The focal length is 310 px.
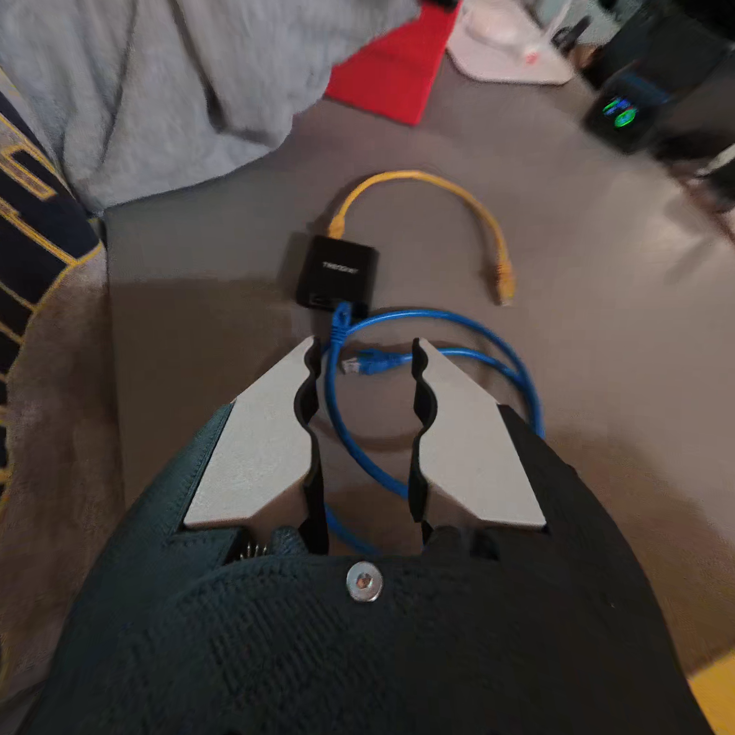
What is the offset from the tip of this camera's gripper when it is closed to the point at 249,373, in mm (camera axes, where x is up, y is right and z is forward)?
(-17, -77, 49)

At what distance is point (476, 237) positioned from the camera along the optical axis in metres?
0.280

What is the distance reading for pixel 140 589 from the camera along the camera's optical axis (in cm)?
5.3

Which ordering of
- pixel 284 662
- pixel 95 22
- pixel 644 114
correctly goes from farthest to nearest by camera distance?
pixel 644 114 → pixel 95 22 → pixel 284 662

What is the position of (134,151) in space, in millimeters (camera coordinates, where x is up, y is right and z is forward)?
(144, -154, 205)

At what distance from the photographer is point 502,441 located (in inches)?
3.19

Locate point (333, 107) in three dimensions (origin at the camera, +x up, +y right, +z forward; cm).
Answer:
(27.1, -3.6, 32.1)

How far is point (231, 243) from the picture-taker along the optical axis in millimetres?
239

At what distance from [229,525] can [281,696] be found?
30 mm

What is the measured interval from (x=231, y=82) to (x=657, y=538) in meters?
0.389

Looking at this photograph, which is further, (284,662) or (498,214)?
(498,214)

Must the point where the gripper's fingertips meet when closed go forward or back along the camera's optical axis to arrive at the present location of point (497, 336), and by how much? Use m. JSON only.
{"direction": "forward", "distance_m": 0.074}

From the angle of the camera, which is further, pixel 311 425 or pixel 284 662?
pixel 311 425

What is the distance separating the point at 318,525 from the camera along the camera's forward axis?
17.2 cm

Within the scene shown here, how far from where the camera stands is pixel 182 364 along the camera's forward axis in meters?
0.198

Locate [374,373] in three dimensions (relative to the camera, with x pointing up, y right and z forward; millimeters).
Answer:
(-4, 5, 214)

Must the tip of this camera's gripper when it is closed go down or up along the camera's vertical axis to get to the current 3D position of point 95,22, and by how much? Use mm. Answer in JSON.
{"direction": "up", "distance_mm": 182}

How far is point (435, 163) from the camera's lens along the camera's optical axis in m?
0.312

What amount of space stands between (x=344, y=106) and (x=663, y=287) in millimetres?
365

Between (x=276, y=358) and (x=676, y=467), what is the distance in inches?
11.52

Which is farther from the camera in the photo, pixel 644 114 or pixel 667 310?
pixel 644 114

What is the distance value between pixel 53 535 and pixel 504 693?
213 millimetres

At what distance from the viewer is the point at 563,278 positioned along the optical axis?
27.7 centimetres

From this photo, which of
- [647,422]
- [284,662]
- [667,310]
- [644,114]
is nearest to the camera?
[284,662]

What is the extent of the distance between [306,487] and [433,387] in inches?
2.02

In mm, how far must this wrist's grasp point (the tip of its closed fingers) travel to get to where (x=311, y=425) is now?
74

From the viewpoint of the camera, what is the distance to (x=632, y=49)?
44.7 centimetres
